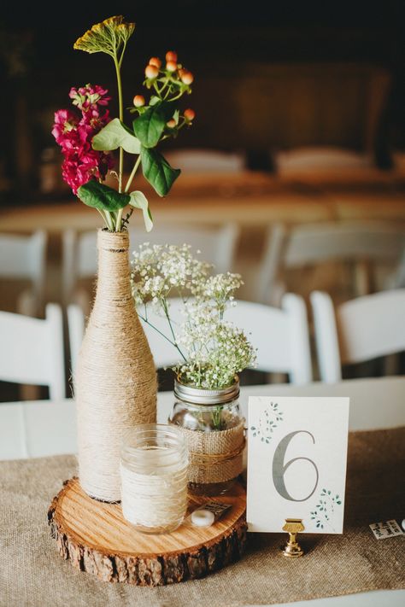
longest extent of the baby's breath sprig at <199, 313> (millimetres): 182
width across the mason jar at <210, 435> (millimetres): 68
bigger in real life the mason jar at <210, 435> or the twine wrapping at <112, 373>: twine wrapping
